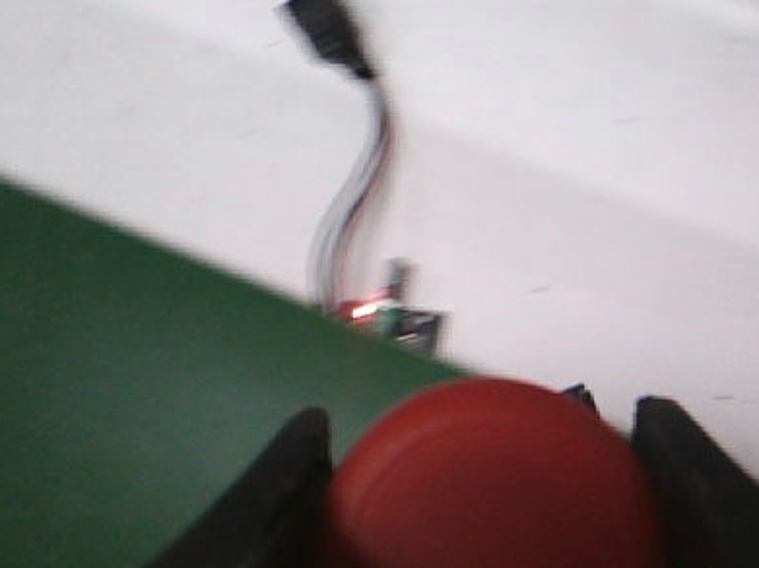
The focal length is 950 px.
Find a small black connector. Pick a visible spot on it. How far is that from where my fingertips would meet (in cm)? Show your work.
Where the fingertips would meet: pixel (503, 480), depth ≈ 11.7 cm
Small black connector: pixel (315, 6), depth ≈ 34.5 cm
Forward = object depth - fingertip depth = 34.5 - 11.7 = 22.8 cm
Right of the fingertips ≈ -6.2 cm
Down from the fingertips ≈ -10.8 cm
Straight-line distance = sqrt(forward^2 + right^2 + down^2) = sqrt(22.8^2 + (-6.2)^2 + (-10.8)^2) = 26.0 cm
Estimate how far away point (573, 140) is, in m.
0.339
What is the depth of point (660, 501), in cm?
9.7
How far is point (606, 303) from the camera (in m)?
0.324
